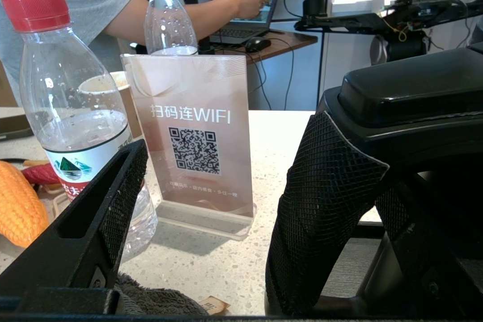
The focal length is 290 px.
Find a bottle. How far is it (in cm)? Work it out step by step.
Pixel: (71, 102)
Edges: (23, 107), (102, 64)
Size in the image = sqrt((102 - 23)**2 + (107 - 64)**2) = 90 px
True size ~ 5.7 cm
Depth = focal length * true size / size in the image = 290 * 5.7 / 90 = 18.4 cm
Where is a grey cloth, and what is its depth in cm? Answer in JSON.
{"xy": [93, 12], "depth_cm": 59.2}
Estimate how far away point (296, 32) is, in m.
1.257
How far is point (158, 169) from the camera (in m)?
0.287
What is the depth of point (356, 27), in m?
1.145
